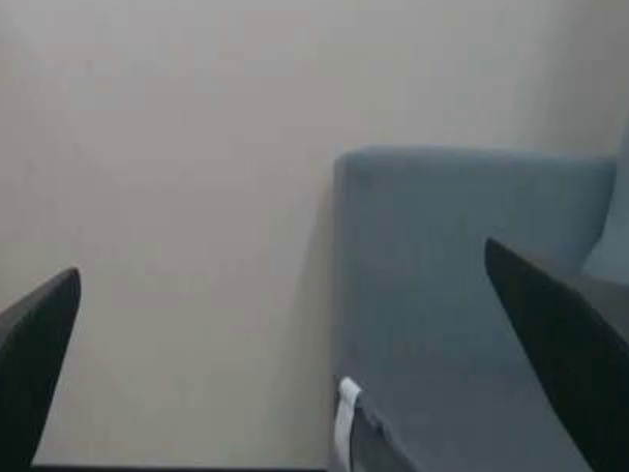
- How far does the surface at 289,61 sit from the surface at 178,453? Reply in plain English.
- Straight-line distance, the surface at 178,453 to the surface at 289,61: 27.2 in.
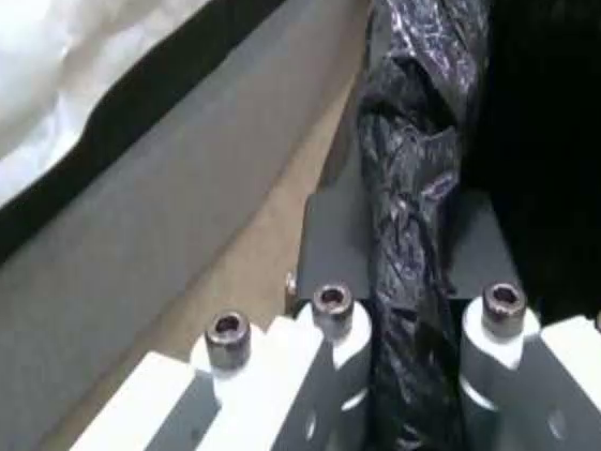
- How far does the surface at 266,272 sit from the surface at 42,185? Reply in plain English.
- Straight-line distance, the surface at 42,185 to the surface at 266,272: 12.9 in.
